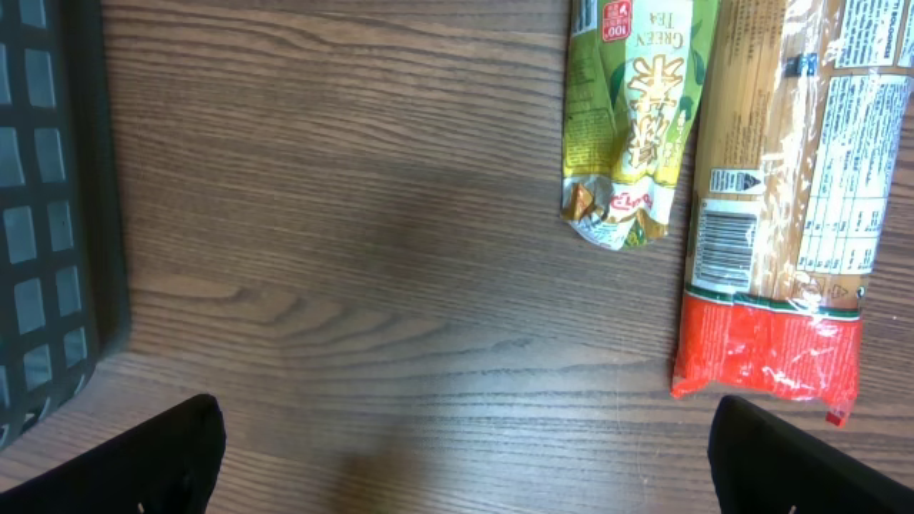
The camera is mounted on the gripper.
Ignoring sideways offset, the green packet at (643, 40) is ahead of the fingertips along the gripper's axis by 13.5 cm.
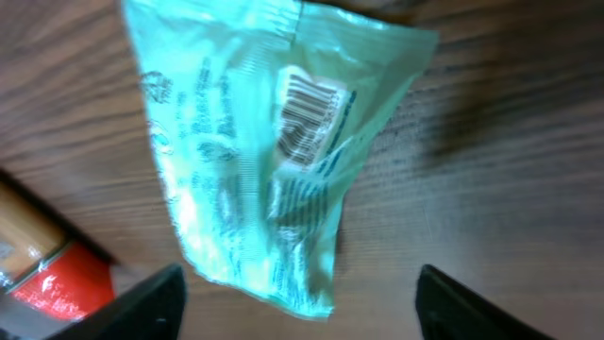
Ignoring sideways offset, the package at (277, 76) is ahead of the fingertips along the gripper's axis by 1.4 cm.
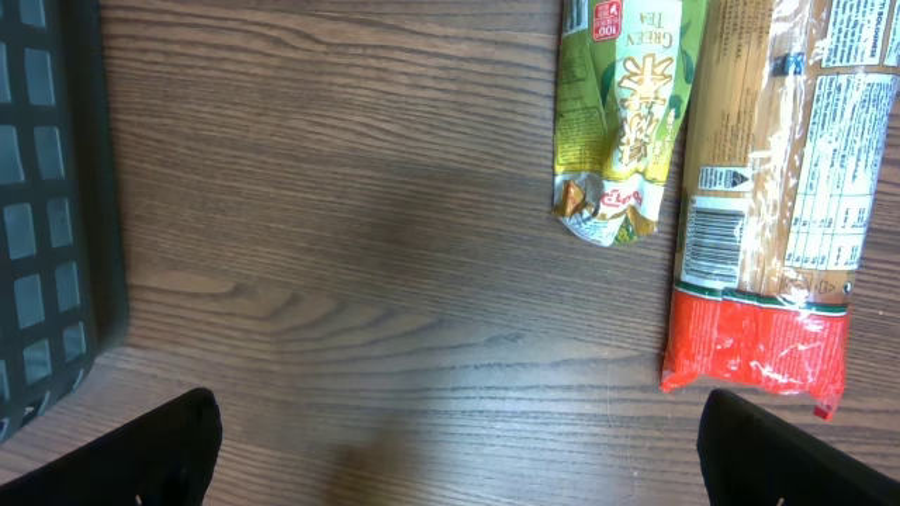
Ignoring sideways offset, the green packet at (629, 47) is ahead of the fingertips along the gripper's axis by 13.5 cm.
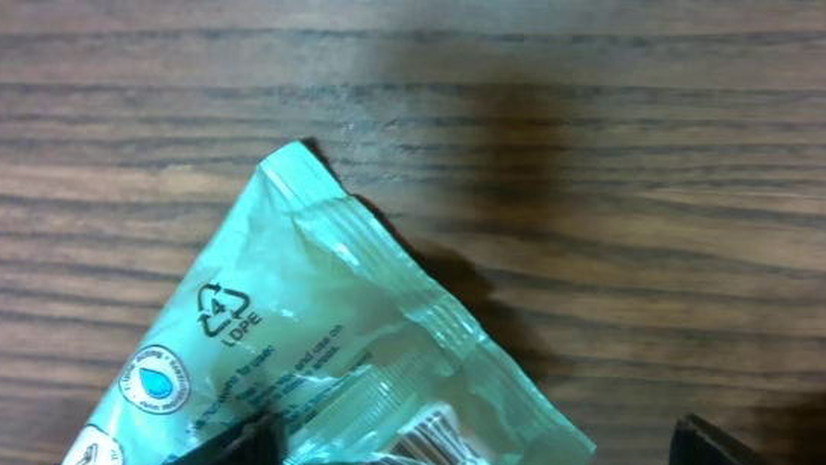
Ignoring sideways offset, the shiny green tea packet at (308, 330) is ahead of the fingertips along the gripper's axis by 0.9 cm.
